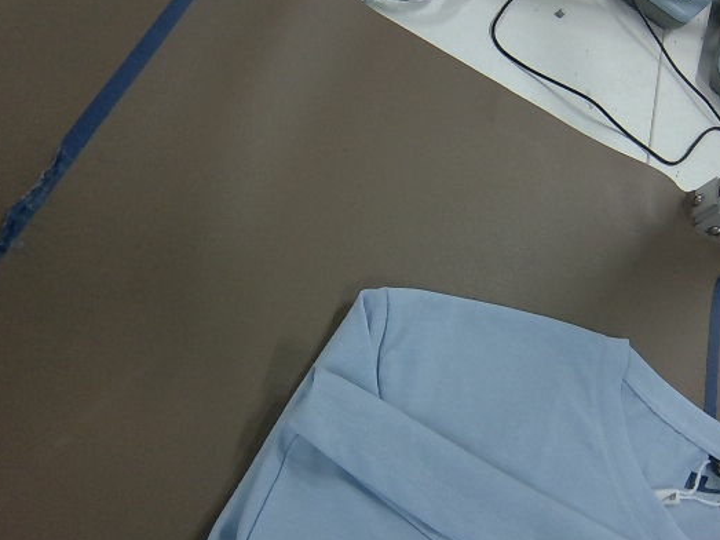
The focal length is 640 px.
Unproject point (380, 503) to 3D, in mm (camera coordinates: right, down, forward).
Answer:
(10, 110, 298)

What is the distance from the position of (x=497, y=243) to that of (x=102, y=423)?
238 millimetres

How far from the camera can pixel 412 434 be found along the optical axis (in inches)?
12.49

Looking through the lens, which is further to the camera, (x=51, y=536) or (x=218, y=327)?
(x=218, y=327)

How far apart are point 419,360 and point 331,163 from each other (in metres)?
0.122

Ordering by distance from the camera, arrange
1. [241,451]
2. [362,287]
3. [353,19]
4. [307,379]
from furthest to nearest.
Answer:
[353,19], [362,287], [307,379], [241,451]

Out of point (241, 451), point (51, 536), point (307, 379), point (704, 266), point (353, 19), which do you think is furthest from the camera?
point (704, 266)

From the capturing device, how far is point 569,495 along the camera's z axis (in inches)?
13.18

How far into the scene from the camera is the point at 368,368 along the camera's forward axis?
0.324 meters

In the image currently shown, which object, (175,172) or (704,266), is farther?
(704,266)

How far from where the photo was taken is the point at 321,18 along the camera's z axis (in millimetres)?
407

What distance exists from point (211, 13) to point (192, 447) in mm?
247

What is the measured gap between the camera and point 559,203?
419 mm

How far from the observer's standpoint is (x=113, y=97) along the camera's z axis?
0.335 metres

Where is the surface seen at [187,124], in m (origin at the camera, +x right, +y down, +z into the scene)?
(-0.091, -0.077, 0.344)

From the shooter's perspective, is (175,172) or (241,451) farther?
(175,172)

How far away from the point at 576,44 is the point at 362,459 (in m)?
0.538

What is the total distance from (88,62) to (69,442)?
193 millimetres

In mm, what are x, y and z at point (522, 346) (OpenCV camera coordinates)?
(93, 44, 363)

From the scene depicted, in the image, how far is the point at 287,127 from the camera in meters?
0.366

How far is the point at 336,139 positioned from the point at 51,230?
159mm

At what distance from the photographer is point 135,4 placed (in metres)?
0.363

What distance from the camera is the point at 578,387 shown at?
1.197 feet
